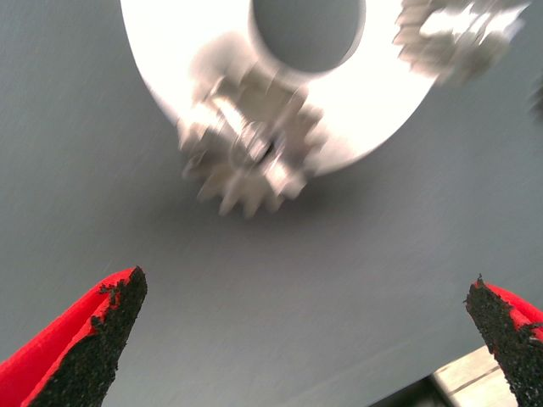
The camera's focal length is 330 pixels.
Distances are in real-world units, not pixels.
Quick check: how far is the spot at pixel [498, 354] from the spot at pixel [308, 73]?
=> 12.1 cm
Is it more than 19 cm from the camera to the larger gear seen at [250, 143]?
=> nope
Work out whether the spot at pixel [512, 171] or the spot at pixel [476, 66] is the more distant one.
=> the spot at pixel [512, 171]
